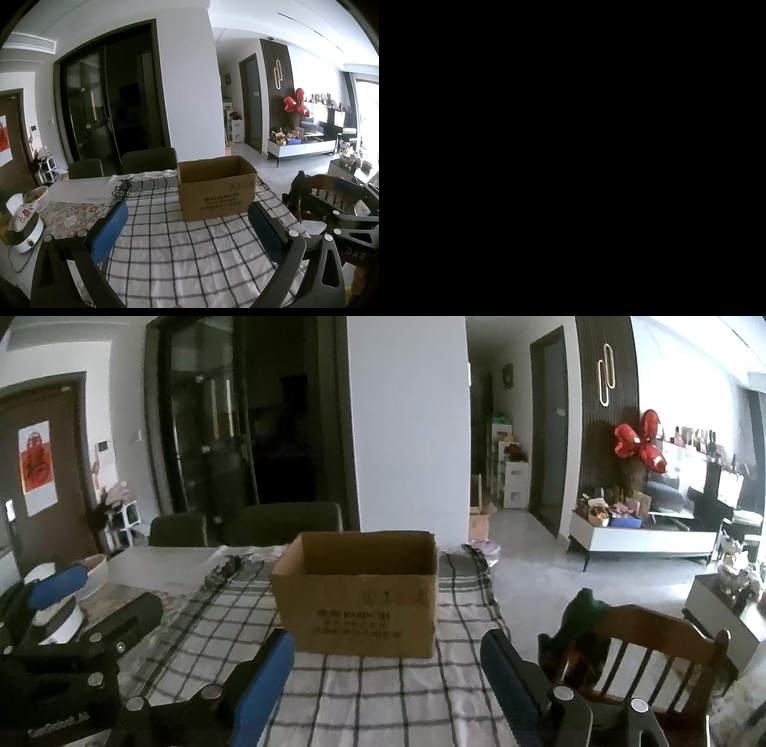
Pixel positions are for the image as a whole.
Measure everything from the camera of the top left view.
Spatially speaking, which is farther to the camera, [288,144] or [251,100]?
[251,100]

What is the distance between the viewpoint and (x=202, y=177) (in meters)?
0.54

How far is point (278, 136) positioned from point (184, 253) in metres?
2.37

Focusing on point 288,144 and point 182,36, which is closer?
point 182,36

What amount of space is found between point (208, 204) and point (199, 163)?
15.9 cm

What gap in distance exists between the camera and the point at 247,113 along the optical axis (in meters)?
3.24

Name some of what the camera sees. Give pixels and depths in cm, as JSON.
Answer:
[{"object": "box", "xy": [217, 187], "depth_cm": 38.9}, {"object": "checked cloth", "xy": [166, 237], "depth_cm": 38.8}]

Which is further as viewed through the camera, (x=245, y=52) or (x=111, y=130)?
(x=245, y=52)

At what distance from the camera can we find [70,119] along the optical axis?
1439 millimetres

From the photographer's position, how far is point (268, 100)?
210.2cm

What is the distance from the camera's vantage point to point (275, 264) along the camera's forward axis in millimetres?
238

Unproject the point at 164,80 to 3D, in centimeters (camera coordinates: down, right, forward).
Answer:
(-81.7, -24.1, 130.2)

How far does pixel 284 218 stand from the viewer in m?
0.37

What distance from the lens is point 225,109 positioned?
3.86 meters

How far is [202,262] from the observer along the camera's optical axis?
29.5 centimetres

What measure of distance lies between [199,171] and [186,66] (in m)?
1.25

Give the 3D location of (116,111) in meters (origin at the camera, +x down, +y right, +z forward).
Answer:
(-0.594, -0.861, 1.530)

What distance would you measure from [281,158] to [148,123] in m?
2.14
